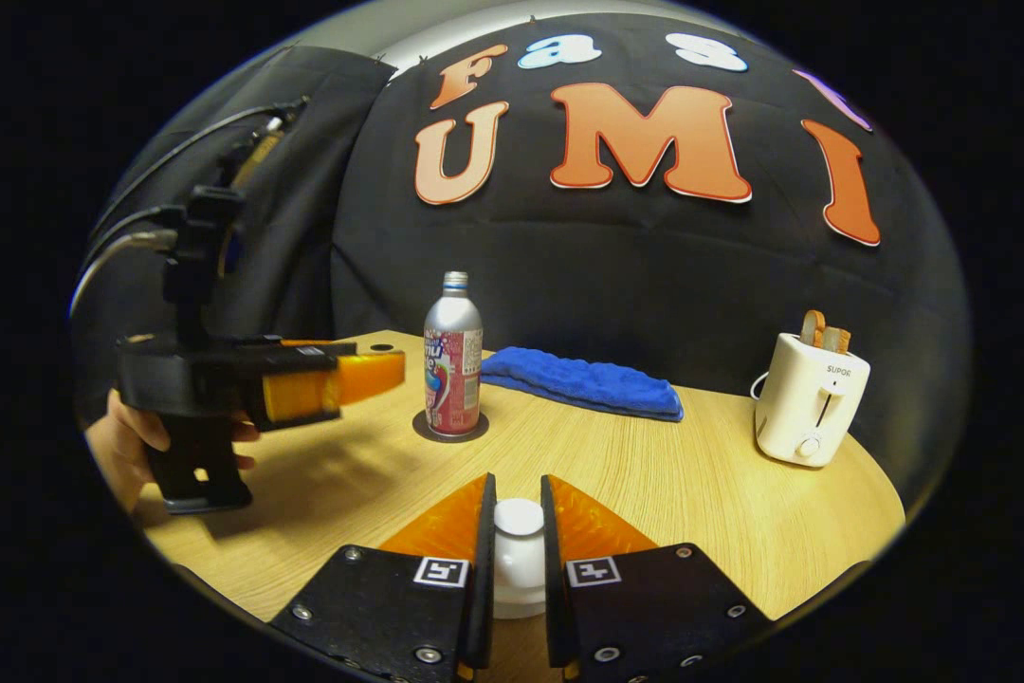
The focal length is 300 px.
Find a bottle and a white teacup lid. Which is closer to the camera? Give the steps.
Bottle: pixel (454, 356), depth ≈ 29.5 cm
White teacup lid: pixel (520, 531), depth ≈ 10.3 cm
Depths: 10.3 < 29.5
Closer: white teacup lid
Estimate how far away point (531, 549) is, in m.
0.094
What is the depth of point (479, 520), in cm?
10.6
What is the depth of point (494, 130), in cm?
53.2
